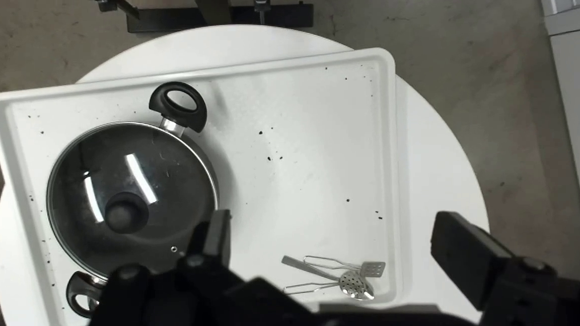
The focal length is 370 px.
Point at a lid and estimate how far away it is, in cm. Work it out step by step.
Location: (164, 185)
Opposite edges: (49, 219), (210, 178)
Span in the image = √((210 − 49)² + (219 − 178)²) = 166 px
True span ≈ 25.3 cm
Depth = focal length × true span ÷ span in the image = 370 × 25.3 ÷ 166 = 56.4 cm
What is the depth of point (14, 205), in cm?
63.9
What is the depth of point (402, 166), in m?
0.62
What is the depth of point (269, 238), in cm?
64.5
